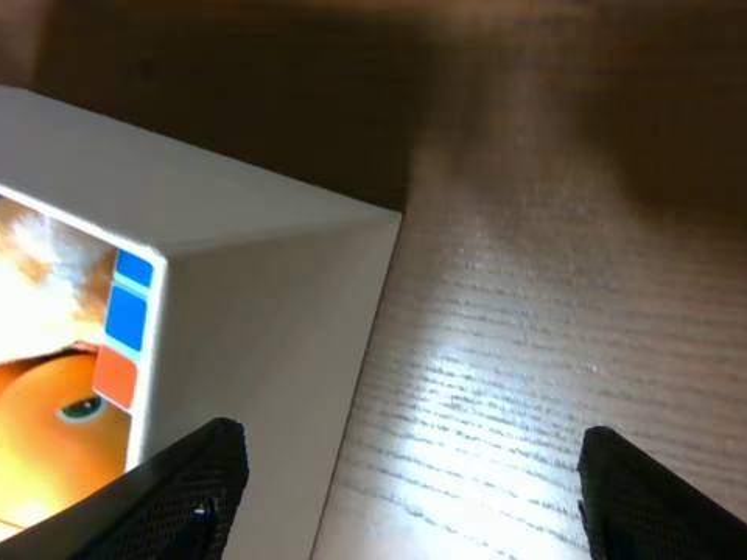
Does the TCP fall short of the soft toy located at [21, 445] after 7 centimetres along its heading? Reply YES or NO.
NO
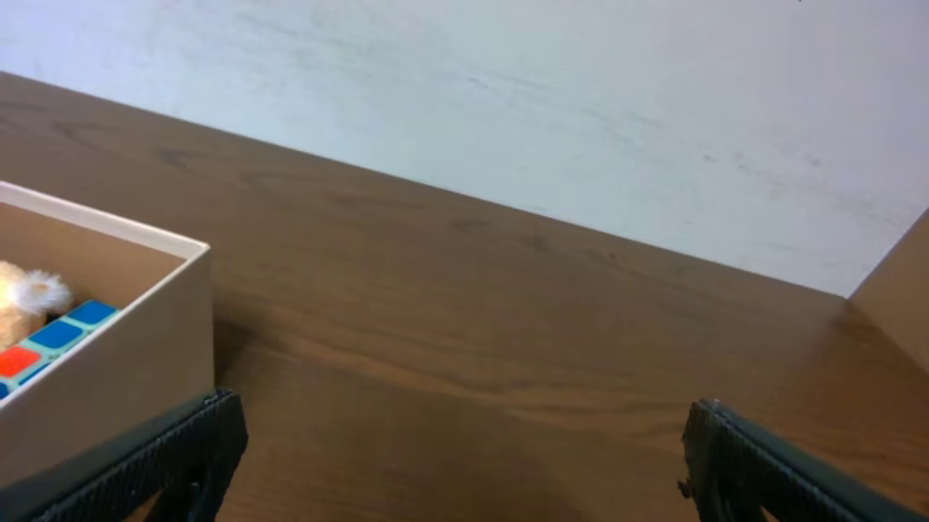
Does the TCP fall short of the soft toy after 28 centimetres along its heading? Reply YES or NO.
NO
